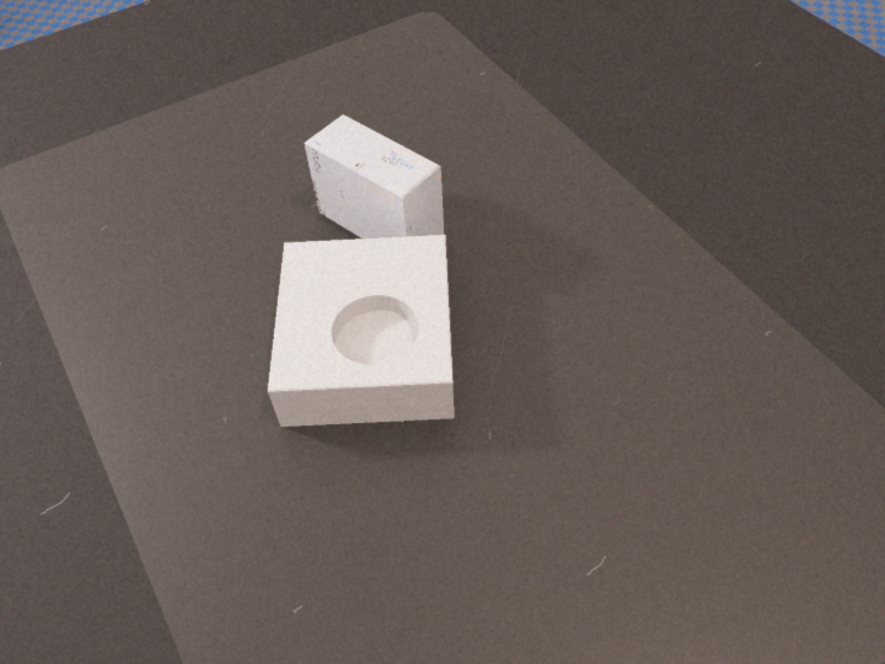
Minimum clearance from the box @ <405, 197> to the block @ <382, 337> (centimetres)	0.4 cm
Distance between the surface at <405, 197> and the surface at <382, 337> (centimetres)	5.7 cm
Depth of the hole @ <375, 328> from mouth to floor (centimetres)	0.9 cm
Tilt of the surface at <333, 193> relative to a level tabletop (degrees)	90°
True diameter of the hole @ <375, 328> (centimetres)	3.3 cm
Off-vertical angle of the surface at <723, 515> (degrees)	90°
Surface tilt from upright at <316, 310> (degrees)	90°
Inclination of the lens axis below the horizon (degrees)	52°
